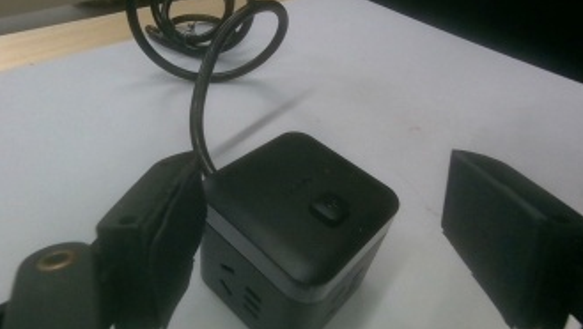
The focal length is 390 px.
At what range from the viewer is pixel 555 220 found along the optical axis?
0.068 m

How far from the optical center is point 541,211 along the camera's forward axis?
7.1 centimetres

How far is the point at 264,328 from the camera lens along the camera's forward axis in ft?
0.486

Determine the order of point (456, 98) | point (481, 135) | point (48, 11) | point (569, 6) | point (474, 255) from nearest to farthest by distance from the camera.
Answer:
point (474, 255) < point (481, 135) < point (456, 98) < point (569, 6) < point (48, 11)

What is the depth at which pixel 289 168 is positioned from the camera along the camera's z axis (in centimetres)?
15.2

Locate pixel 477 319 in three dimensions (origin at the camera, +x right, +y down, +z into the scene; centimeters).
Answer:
(8.7, 7.2, 18.2)

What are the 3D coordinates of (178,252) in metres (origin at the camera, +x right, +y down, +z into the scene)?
(-0.024, 0.018, 0.081)

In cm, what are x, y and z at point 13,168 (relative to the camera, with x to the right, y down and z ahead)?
(-14.9, 0.2, 20.3)

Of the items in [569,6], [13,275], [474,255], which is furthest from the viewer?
[569,6]

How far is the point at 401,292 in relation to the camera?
18.6 centimetres

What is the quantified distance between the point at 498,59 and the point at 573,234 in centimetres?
41.5

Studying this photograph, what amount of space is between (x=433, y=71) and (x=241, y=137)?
0.220m

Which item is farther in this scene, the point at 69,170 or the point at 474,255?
the point at 69,170

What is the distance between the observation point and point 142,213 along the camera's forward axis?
71 mm

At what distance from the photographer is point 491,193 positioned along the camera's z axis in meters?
0.083

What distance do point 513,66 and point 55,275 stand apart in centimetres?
46.3

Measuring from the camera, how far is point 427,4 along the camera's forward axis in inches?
28.93

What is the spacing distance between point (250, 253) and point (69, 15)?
155.8 centimetres

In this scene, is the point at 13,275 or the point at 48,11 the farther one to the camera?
the point at 48,11

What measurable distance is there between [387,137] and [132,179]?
0.569ft

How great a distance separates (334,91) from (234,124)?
9.7 centimetres

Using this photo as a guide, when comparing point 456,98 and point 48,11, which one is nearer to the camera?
point 456,98

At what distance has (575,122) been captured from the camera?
34.0 centimetres
